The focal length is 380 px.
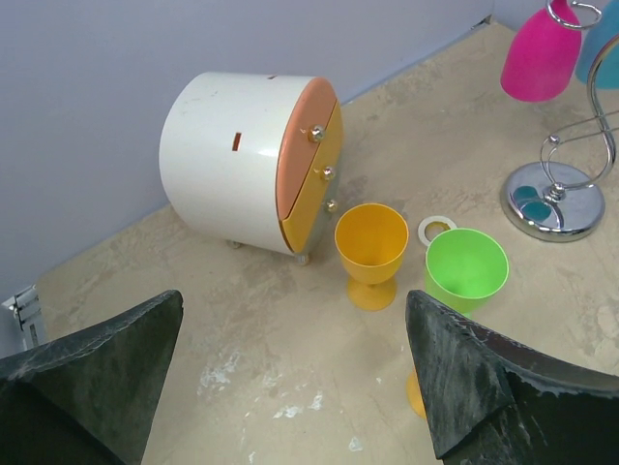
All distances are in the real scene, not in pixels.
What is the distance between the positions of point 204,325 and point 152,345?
48.7cm

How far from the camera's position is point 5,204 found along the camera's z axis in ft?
1.84

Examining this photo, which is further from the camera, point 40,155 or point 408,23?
point 408,23

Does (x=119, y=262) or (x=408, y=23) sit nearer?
(x=119, y=262)

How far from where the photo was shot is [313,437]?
1.579 feet

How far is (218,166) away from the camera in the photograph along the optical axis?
44.1cm

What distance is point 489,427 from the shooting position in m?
0.08

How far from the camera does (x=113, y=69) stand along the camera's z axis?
521mm

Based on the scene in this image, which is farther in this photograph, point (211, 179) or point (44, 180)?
point (44, 180)

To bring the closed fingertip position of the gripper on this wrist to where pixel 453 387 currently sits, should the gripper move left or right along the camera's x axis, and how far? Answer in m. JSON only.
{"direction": "right", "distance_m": 0.045}

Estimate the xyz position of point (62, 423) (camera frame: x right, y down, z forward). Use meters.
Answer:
(-0.052, 0.039, 0.077)

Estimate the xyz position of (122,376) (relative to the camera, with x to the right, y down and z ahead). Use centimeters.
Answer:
(-5.2, 3.8, 10.1)

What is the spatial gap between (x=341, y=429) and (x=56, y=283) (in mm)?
550

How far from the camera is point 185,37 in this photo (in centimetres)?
54.6

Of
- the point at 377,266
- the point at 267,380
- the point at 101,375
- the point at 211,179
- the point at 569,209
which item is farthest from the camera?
the point at 569,209

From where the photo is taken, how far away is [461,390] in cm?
9.4

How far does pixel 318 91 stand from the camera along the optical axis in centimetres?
47.2

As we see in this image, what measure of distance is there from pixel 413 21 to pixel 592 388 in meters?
0.86

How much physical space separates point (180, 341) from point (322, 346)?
219mm

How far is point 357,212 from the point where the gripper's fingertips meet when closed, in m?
0.32

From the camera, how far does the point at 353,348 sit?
0.53 m

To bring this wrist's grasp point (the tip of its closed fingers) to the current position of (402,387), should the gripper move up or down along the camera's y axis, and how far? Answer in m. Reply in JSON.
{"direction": "down", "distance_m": 0.175}

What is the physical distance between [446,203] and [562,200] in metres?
0.17

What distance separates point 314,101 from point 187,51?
0.789 feet

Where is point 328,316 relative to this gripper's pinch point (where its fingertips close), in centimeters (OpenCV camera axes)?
(2.9, 9.5, 41.3)

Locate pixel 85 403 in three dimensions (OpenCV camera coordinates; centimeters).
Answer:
(-5.2, 3.8, 8.4)

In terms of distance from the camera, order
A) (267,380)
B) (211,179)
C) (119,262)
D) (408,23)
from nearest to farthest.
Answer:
(211,179) → (267,380) → (119,262) → (408,23)
